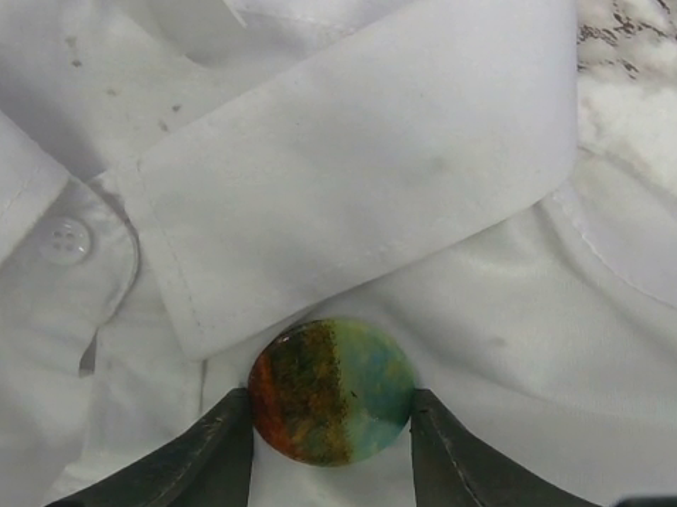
Q1. Estimate the camera's range to the top button seen at (65, 244). Give it in inches. A rough figure will do.
A1. 6

